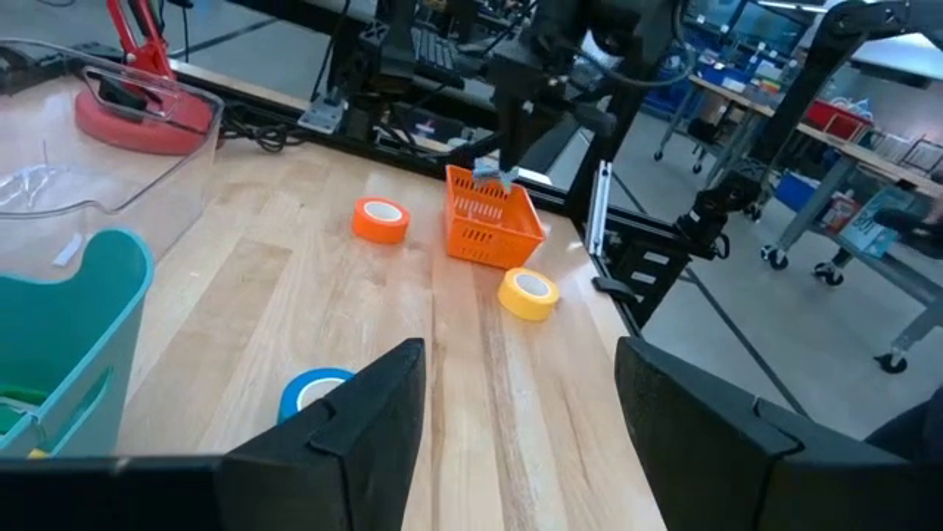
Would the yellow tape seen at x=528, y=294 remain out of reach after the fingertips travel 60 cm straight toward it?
no
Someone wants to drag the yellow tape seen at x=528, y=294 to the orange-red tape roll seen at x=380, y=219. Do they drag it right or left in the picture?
left
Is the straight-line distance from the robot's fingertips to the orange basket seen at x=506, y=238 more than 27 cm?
yes
